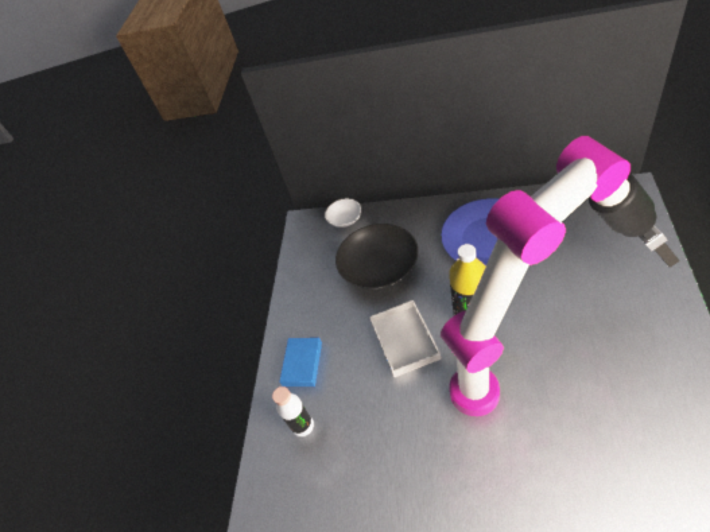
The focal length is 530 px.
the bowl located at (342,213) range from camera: 4.5 ft.
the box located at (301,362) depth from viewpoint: 3.6 ft.
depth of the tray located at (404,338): 3.6 ft.
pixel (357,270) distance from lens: 4.1 ft.
